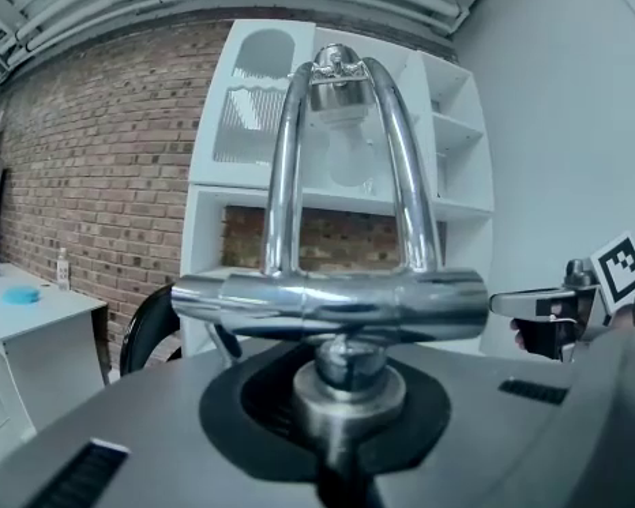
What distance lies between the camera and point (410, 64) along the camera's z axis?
1.806 feet

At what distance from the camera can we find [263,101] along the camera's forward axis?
0.47 m

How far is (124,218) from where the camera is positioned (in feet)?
2.34

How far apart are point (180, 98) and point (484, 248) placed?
1464 mm

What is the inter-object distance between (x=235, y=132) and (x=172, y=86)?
72.7 cm

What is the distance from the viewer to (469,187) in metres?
0.68

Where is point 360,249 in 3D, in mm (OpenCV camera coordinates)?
(181, -15, 864)

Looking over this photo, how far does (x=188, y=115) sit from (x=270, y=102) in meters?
0.56

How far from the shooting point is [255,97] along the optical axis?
467 millimetres

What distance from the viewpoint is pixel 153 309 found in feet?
1.30

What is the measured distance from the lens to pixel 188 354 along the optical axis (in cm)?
50.9

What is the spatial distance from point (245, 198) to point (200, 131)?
0.23 m

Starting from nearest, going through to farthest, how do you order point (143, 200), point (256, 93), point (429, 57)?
point (256, 93), point (429, 57), point (143, 200)

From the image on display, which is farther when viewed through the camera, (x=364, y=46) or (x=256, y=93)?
(x=364, y=46)

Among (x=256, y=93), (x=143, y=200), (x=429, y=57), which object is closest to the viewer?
(x=256, y=93)

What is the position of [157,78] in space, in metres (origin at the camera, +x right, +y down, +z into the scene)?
(-0.840, -0.881, 0.654)

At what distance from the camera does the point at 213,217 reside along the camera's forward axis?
60.7cm

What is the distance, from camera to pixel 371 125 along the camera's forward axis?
25.61 inches

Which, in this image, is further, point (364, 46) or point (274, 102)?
point (364, 46)

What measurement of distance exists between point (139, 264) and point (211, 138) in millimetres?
690

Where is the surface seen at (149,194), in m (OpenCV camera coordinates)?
(-0.744, -0.241, 0.723)

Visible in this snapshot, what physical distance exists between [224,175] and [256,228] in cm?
34.1
